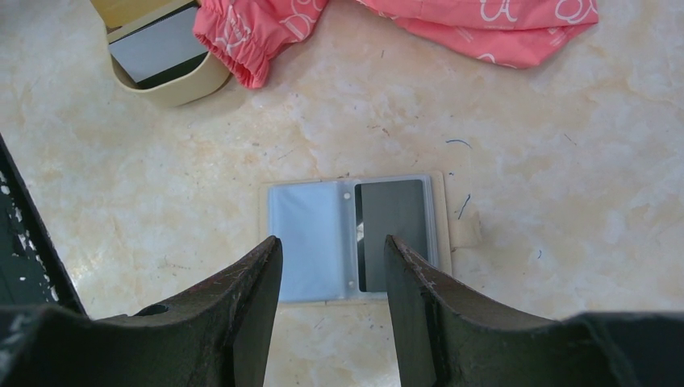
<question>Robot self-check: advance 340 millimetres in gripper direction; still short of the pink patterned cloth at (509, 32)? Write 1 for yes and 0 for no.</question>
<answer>0</answer>
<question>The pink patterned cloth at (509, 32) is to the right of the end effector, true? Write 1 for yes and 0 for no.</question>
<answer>1</answer>
